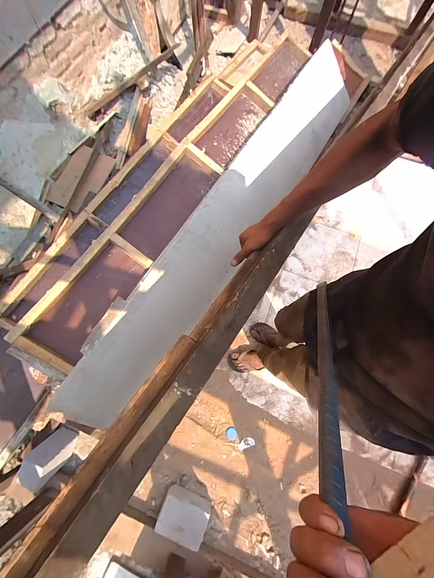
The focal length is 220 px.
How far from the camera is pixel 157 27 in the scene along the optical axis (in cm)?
129.7

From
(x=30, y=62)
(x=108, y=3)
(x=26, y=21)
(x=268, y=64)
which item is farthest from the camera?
(x=268, y=64)

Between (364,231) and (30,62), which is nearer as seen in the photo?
(30,62)

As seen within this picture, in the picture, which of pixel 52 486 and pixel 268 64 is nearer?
pixel 52 486

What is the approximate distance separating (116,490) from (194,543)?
0.962m

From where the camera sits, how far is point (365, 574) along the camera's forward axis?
139 mm

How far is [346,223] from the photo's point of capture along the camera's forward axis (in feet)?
4.798

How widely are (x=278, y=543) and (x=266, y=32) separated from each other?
3.363 meters

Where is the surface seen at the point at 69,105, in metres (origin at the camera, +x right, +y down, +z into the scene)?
(-0.735, -0.917, 1.121)

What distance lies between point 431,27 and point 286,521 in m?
2.483

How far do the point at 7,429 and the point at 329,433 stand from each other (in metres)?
1.313

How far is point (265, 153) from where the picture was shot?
123.2 cm

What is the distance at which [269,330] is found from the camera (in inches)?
48.73

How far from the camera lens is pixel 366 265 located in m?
1.384

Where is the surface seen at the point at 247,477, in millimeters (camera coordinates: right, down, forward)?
(142, 891, 1059)

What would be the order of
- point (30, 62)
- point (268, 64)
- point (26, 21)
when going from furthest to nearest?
point (268, 64), point (30, 62), point (26, 21)

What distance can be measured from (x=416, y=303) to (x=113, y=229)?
3.438 ft

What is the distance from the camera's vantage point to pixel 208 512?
96.7 cm

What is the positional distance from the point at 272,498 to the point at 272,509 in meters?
0.039

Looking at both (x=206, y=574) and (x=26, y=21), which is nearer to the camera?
(x=26, y=21)

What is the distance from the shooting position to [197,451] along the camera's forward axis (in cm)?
108.0

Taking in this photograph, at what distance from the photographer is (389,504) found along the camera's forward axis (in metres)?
1.027

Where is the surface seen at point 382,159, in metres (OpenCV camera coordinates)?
(0.269, -0.211, 0.365)
